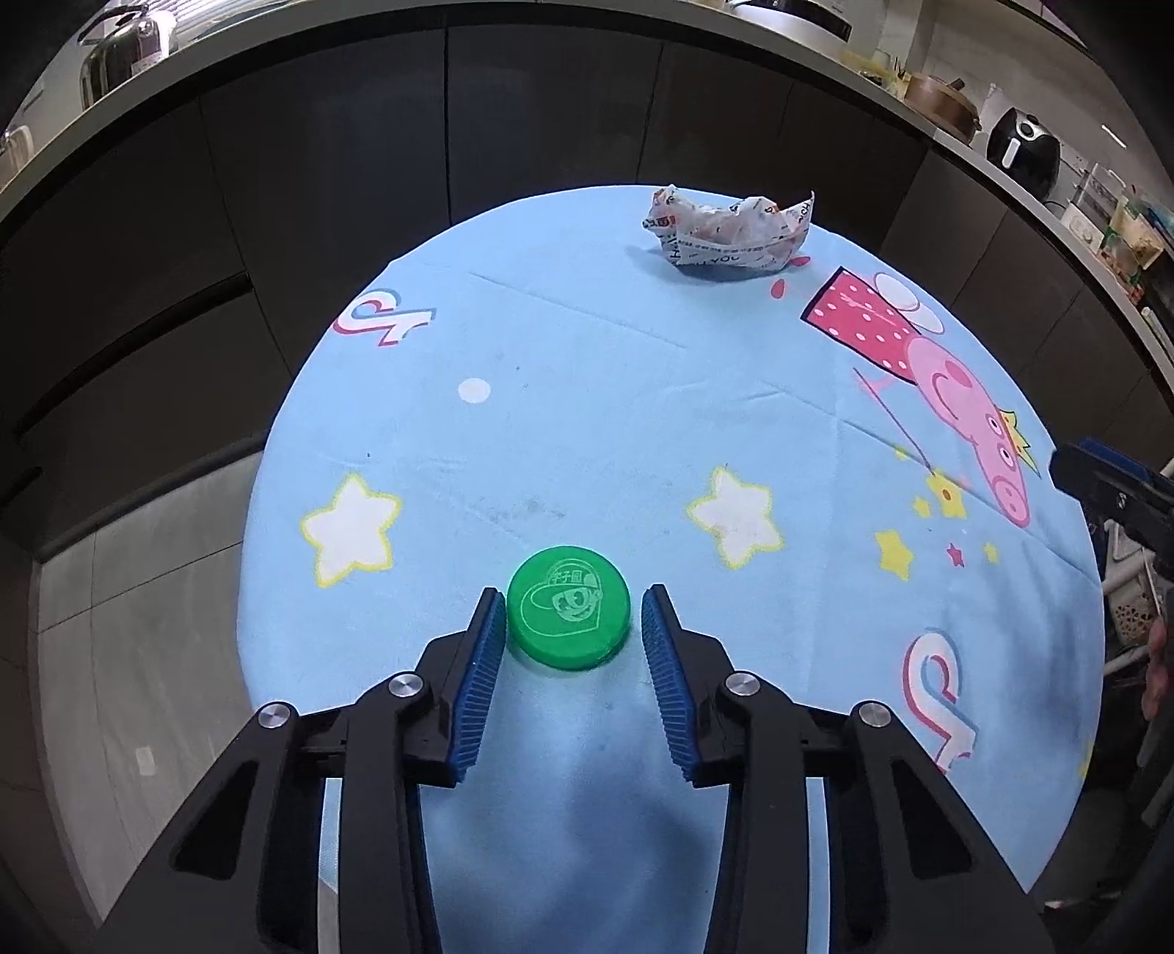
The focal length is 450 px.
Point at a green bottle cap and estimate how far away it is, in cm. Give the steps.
Position in the image: (569, 607)
Opposite edges: (568, 546), (568, 671)
Size in pixels = 671 - 546 = 125 px
True size ~ 3.7 cm
Depth = focal length * true size / size in pixels = 450 * 3.7 / 125 = 13.3 cm
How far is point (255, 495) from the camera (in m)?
0.139
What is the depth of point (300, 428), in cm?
15.6
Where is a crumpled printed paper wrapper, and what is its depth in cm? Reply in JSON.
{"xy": [731, 235], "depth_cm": 22.0}
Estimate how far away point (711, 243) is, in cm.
21.8
